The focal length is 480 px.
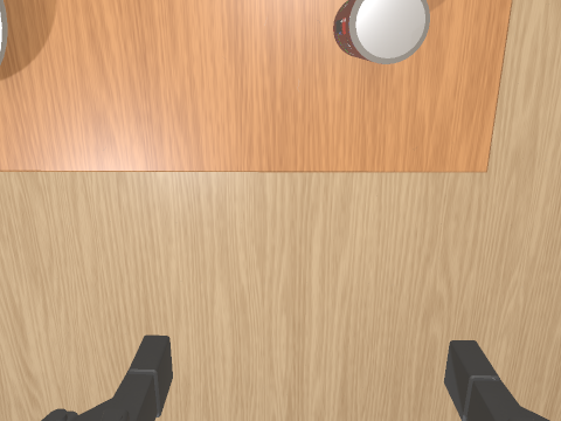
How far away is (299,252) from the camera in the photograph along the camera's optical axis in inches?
56.46

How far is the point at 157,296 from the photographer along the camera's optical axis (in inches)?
58.83

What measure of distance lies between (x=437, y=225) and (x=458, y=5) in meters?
1.03

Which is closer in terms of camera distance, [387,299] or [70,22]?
[70,22]

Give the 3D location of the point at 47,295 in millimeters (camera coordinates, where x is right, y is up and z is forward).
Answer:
(-736, -268, 1501)

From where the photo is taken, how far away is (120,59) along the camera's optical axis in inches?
18.02

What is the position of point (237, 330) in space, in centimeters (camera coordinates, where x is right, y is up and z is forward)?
(-13.6, -38.1, 152.9)

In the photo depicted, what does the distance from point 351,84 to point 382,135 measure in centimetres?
5.9

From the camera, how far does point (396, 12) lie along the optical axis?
0.32 meters

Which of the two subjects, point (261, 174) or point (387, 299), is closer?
point (261, 174)

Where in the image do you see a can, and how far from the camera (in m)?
(381, 28), 0.320 m

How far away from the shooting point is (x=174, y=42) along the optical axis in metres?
0.45

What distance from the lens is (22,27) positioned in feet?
1.47

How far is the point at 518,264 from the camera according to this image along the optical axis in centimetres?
143.5

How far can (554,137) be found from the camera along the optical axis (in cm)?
130.8

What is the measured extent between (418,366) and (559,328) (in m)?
0.44

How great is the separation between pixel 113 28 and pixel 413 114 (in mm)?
296
